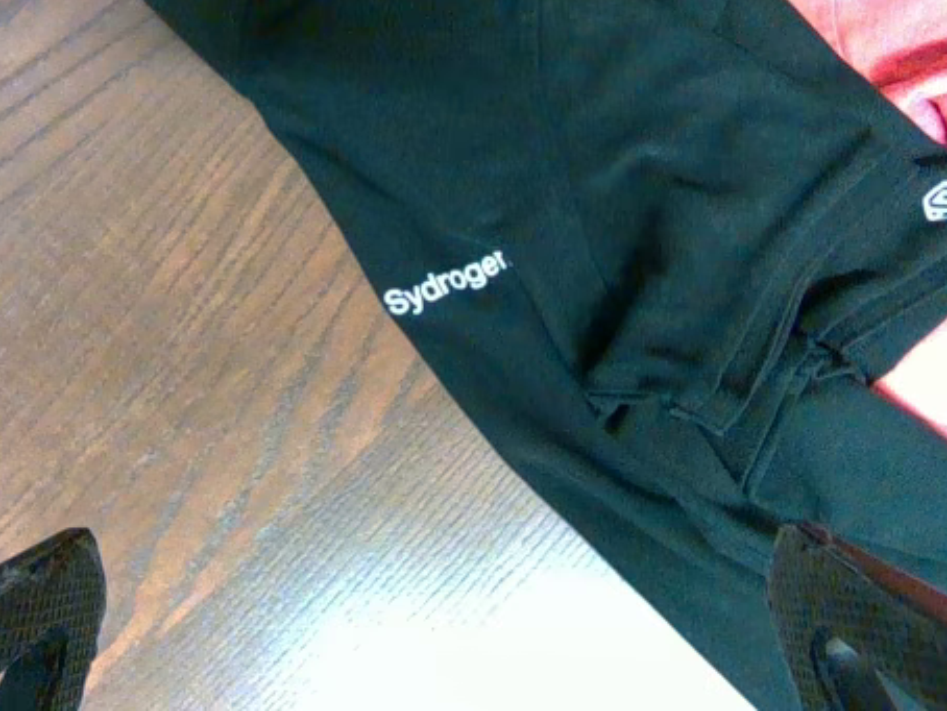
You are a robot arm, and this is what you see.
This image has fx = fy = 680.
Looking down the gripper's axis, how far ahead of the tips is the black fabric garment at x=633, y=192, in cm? Around 22.4 cm.
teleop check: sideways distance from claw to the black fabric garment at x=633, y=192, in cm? Right by 8.8 cm.
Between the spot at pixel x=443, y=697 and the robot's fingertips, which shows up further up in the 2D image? The robot's fingertips.
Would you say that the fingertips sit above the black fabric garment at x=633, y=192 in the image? No.
